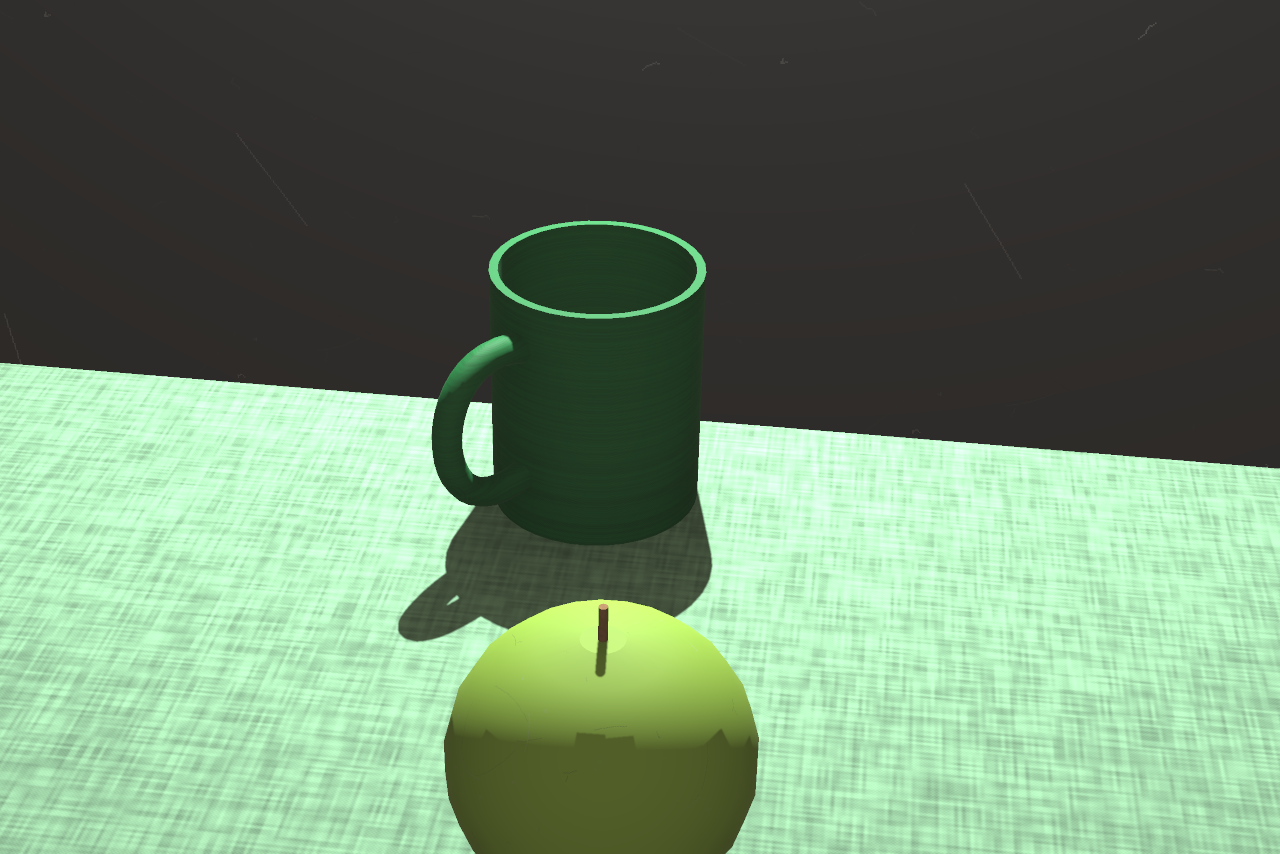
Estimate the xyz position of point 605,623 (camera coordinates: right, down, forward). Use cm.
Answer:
(-0.9, 4.9, 48.3)

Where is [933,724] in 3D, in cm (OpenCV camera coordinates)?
(8.8, 8.9, 57.8)

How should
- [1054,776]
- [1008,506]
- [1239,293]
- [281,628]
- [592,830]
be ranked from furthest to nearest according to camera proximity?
[1239,293], [1008,506], [281,628], [1054,776], [592,830]

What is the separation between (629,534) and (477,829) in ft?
0.610

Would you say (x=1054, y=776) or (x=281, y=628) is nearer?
(x=1054, y=776)

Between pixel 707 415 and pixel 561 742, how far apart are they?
1.444 ft

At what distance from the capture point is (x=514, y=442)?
0.648 m

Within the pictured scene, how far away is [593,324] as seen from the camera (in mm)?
610

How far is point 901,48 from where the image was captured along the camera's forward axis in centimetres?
79.5

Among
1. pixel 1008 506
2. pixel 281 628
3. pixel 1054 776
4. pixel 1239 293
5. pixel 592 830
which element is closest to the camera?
pixel 592 830

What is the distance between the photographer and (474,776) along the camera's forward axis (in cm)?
48.0

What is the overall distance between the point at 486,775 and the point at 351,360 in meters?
0.457

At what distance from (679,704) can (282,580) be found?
0.204 meters

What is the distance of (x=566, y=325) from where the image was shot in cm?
61.2

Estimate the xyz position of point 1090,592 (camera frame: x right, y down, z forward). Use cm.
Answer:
(14.9, 5.5, 63.7)

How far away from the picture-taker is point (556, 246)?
669mm

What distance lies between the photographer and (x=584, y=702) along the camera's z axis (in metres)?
0.472

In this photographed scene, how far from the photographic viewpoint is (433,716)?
577mm

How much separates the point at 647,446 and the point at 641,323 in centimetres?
4.7

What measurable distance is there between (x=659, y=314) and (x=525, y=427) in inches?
2.44

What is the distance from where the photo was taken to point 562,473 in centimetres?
64.1

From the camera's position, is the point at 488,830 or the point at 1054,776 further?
the point at 1054,776
